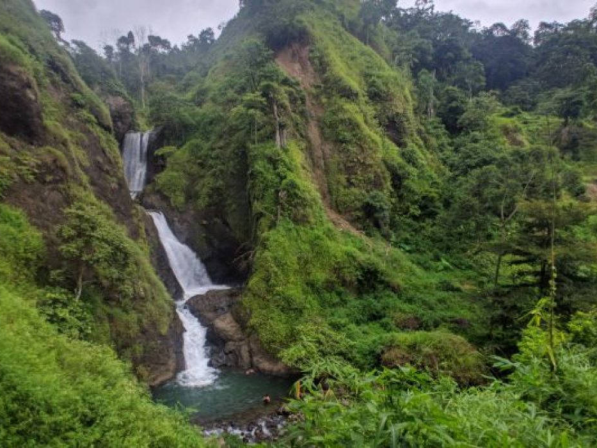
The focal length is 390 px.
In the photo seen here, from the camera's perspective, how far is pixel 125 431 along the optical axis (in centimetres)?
761

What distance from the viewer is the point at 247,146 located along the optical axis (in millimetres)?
27892

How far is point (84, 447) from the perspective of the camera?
22.2 feet

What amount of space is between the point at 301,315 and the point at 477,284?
38.7 feet

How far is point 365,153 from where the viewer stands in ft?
103

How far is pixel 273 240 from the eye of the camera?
22.9 meters

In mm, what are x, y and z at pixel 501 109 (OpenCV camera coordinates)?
(25757, -14559, 51121)

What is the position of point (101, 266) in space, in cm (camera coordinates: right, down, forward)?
(-721, 156, 1389)

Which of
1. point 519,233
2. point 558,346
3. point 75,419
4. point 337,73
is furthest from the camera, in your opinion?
point 337,73

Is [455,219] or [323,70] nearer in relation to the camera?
[455,219]

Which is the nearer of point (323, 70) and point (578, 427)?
point (578, 427)

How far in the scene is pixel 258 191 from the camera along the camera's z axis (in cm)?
2529

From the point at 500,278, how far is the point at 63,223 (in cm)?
2356

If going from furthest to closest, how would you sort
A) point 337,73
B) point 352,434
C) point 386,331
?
point 337,73 > point 386,331 > point 352,434

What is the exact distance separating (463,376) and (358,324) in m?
5.93

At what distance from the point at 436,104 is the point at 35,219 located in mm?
42340

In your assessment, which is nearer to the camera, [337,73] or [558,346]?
[558,346]

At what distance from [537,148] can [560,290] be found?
1654 centimetres

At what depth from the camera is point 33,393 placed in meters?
6.89

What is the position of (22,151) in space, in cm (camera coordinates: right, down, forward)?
(-1145, -301, 1559)

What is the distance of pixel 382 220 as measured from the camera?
2872 cm

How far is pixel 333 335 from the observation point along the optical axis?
19.2m

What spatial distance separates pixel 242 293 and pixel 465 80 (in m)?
47.5
